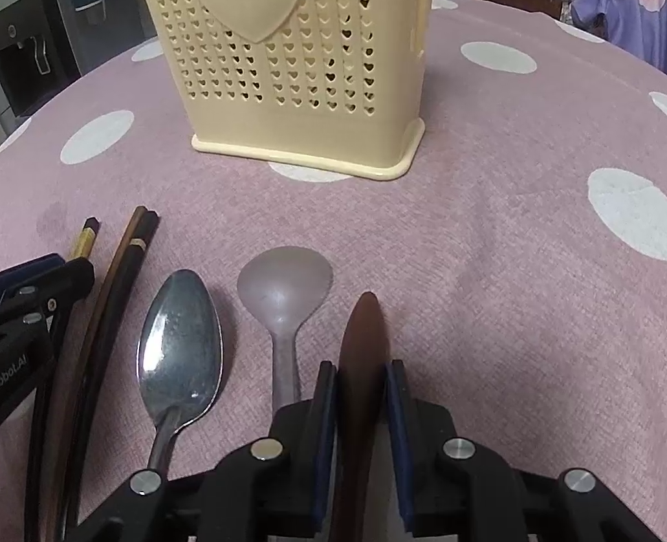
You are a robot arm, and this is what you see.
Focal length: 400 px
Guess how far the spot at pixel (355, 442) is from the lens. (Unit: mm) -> Roughly 110 mm
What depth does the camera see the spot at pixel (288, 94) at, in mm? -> Roughly 175 mm
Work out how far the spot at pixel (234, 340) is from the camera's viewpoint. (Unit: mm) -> Roughly 145 mm
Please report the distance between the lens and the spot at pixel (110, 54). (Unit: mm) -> Roughly 749 mm
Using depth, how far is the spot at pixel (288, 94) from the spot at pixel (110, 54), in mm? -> Roughly 894 mm
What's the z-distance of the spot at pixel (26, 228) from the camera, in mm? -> Roughly 205 mm
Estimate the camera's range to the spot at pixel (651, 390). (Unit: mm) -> Roughly 111 mm
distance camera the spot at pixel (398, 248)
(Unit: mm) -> Roughly 165 mm
